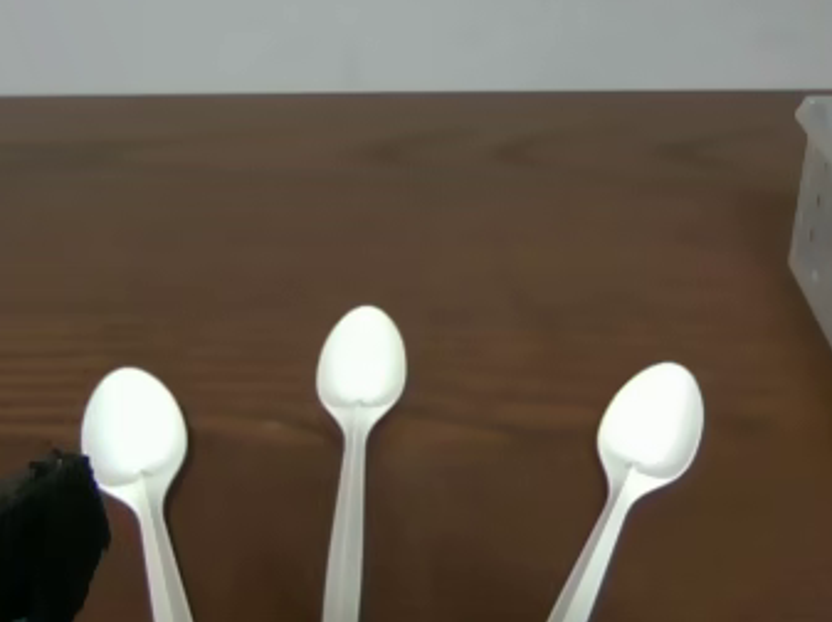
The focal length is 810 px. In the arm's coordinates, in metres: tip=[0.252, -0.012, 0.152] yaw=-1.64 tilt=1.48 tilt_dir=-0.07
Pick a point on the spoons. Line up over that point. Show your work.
Spoons: at (356, 413)
Going straight down, the gripper lands: below the picture
Gap right in the picture ≈ -0.039 m
Gap up in the picture ≈ 0.171 m
Picture right, in the arm's axes = (cos(yaw), sin(yaw)) = (cos(-1.64), sin(-1.64)) = (-0.069, -0.998)
Picture up, in the arm's axes = (-sin(yaw), cos(yaw)) = (0.998, -0.069)
Move = gap right × picture right + gap up × picture up = -0.039 × (-0.069, -0.998) + 0.171 × (0.998, -0.069) = (0.173, 0.027) m
New position = tip + move = (0.252, -0.012) + (0.173, 0.027) = (0.425, 0.015) m
Distance to move = √(0.173² + 0.027²) = 0.175 m
Lined up to begin with (within 0.02 m)? 0.175 ≥ 0.02, so no
